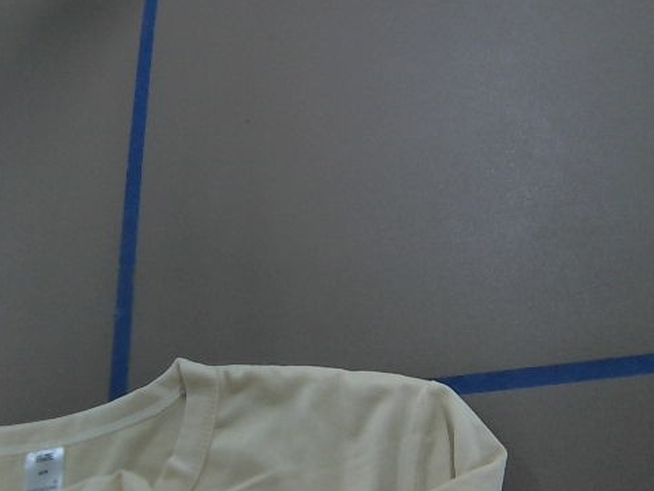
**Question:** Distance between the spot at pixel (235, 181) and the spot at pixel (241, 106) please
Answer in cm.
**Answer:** 5.6 cm

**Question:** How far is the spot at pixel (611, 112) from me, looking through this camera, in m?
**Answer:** 0.370 m, roughly.

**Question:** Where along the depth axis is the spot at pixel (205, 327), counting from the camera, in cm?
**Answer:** 35.6 cm or so.

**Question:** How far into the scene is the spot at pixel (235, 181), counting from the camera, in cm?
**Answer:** It's 39.1 cm away.

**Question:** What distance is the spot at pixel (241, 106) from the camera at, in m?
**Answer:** About 0.414 m from the camera.

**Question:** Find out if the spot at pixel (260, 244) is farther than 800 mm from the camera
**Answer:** No.

